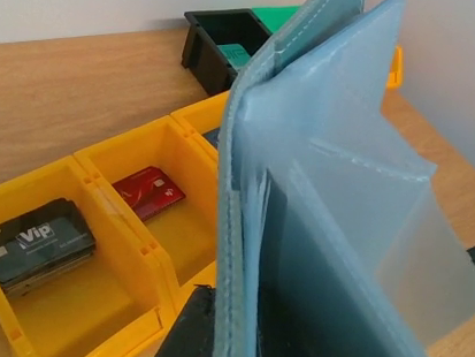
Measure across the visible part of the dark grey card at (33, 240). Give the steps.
True size ~ 5.9 cm
Edges: (21, 215), (49, 272)
Apparent size = sqrt((49 - 21)**2 + (272 - 215)**2) = 64 px
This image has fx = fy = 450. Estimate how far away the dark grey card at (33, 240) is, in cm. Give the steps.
Depth = focal length * true size / apparent size = 450 * 5.9 / 64 = 41.5 cm
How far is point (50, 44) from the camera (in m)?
0.637
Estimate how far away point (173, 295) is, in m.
0.390
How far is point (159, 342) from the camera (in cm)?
41.0
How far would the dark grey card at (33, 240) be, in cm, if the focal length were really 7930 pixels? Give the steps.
Depth = focal length * true size / apparent size = 7930 * 5.9 / 64 = 731.0 cm
